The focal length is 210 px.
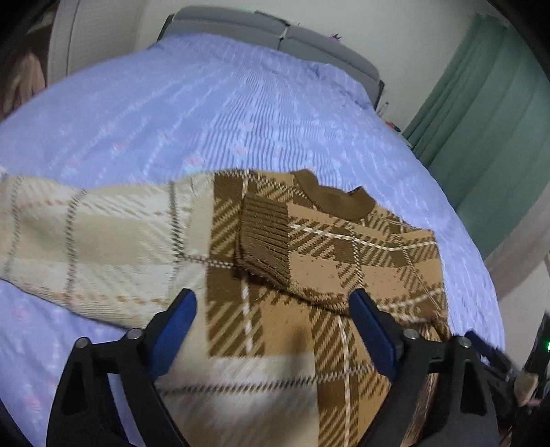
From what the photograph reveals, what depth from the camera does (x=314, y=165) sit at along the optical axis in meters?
0.301

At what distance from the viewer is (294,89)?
0.630m

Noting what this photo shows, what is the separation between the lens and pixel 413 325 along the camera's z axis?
0.620ft

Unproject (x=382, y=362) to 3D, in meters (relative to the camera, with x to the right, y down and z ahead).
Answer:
(0.044, 0.052, 0.065)

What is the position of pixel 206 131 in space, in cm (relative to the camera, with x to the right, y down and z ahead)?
(-9.3, -14.5, 26.5)

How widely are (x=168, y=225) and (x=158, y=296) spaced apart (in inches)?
2.37

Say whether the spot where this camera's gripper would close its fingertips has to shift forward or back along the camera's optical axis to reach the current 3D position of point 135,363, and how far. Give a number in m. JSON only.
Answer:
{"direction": "back", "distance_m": 0.080}

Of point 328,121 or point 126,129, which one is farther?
point 328,121

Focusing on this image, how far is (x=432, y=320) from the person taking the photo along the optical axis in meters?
0.194

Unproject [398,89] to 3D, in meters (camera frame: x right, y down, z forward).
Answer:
(1.262, -1.437, 1.456)

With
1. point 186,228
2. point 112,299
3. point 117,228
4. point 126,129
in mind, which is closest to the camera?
point 112,299

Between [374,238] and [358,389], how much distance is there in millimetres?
182

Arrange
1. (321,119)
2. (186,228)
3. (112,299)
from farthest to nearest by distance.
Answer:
(321,119), (186,228), (112,299)

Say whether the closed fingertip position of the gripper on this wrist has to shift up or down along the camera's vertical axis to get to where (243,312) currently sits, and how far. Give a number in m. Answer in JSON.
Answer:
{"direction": "down", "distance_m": 0.023}

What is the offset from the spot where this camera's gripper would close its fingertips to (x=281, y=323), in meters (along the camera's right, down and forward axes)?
(0.007, 0.034, 0.021)

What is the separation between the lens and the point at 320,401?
0.407 feet

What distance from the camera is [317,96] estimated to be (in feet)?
2.253

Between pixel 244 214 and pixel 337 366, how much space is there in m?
0.156

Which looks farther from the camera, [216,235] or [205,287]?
[216,235]

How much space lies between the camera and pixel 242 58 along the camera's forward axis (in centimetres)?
78.8

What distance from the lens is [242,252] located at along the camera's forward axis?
0.551 feet

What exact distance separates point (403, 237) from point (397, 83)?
213.9 centimetres

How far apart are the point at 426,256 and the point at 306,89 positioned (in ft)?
2.635

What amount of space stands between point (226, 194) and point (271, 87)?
0.527 metres

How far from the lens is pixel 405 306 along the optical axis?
199 mm

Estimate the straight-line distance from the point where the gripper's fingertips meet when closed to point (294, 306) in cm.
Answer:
4.4
